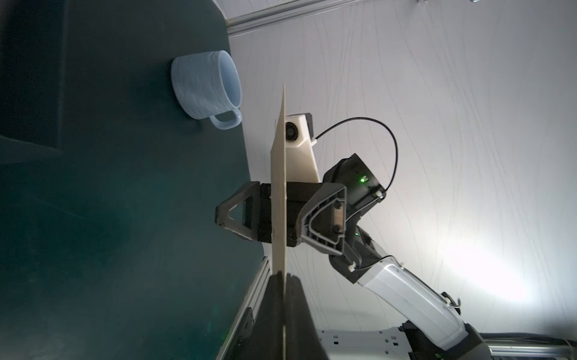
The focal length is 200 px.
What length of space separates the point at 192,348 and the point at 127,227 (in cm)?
20.9

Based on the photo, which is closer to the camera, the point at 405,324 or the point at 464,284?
the point at 405,324

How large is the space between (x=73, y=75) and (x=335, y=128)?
0.563 meters

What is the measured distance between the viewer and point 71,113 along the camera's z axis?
0.186 meters

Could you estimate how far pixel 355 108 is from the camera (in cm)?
61.2

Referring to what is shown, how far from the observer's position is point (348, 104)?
24.16 inches

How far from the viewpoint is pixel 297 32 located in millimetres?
613

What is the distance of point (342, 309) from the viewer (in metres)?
0.654

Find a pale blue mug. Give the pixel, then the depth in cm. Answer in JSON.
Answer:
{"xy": [206, 87], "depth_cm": 31.7}

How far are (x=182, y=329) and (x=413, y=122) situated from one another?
0.701m

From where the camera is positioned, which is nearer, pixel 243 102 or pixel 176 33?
pixel 176 33

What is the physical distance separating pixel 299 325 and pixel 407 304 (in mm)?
356

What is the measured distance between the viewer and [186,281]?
0.307 m

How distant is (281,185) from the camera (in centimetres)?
10.0

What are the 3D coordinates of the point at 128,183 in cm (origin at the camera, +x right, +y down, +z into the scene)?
(-18.2, 0.9, 23.3)

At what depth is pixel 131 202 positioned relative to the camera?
0.235 meters

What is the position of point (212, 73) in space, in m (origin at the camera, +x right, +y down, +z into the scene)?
(-0.113, -0.147, 0.312)

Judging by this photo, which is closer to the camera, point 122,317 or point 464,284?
point 122,317
